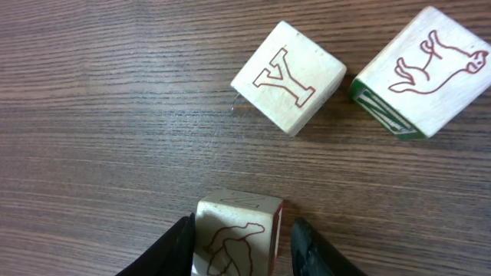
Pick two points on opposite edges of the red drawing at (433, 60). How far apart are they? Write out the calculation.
Real span ≈ 1.5 cm
Endpoints: (424, 40), (444, 83)
Span in the image = sqrt((444 - 424)^2 + (83 - 40)^2) = 47 px
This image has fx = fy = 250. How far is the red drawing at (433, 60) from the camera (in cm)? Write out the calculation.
Distance = focal length * real span / span in the image = 250 * 1.5 / 47 = 8.0 cm
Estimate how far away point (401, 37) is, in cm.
7.8
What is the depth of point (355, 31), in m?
0.111
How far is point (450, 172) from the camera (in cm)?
9.9
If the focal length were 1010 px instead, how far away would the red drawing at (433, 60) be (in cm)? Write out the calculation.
Distance = focal length * real span / span in the image = 1010 * 1.5 / 47 = 32.2 cm
